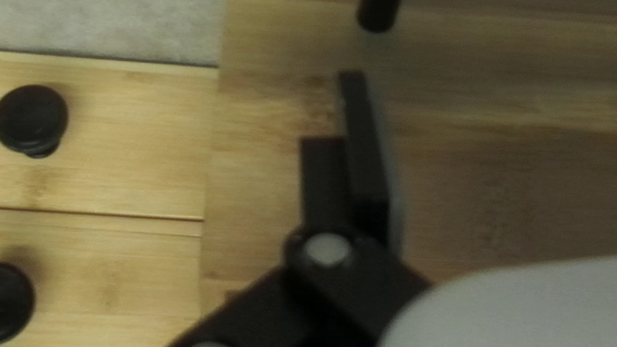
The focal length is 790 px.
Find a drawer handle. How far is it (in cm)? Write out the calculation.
Pixel: (29, 112)
Edges: (18, 151), (42, 85)
Apparent span = √((42 − 18)² + (151 − 85)²) = 70 px
True span ≈ 3.1 cm
Distance = focal length × true span / apparent span = 790 × 3.1 / 70 = 35.0 cm
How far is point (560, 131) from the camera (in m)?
0.195
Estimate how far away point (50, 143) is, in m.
0.339
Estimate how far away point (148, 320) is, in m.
0.322
